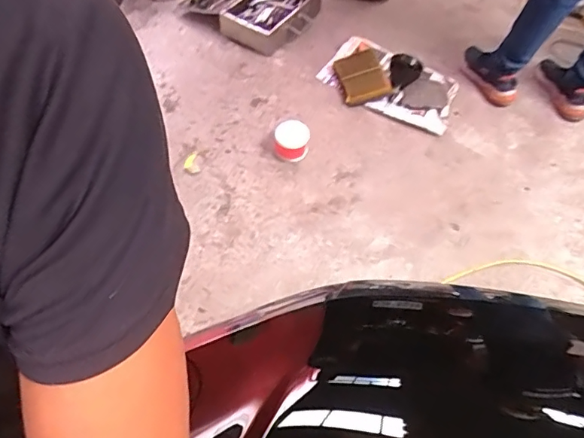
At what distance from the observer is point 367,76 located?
6.425ft

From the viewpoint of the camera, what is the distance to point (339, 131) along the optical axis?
1777 millimetres

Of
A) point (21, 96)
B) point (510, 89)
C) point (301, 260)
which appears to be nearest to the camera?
point (21, 96)

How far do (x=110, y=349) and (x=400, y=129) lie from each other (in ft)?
5.755

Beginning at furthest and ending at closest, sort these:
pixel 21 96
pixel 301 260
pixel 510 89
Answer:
pixel 510 89 > pixel 301 260 > pixel 21 96

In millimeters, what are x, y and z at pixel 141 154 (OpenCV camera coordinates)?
(-62, -26, 198)

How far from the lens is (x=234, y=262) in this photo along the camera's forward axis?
1.485 metres

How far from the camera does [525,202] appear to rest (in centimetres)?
170.1

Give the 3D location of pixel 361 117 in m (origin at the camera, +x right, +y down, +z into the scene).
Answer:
(0.267, -0.392, 1.906)

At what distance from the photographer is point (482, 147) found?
183.1 centimetres

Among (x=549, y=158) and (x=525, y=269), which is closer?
(x=525, y=269)

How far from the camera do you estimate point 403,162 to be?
178.4 centimetres

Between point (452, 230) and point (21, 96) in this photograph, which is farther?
point (452, 230)

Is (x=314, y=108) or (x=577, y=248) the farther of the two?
(x=314, y=108)

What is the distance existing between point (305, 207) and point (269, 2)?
3.844ft

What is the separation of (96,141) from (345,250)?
4.499ft

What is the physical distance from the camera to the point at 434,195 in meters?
1.695

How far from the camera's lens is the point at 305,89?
1980mm

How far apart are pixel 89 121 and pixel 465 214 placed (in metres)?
1.611

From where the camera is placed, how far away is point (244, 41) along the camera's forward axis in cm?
211.6

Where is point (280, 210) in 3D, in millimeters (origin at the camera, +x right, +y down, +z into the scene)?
(-39, -28, 1607)

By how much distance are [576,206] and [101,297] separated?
180.9 centimetres

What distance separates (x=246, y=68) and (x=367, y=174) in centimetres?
74.7
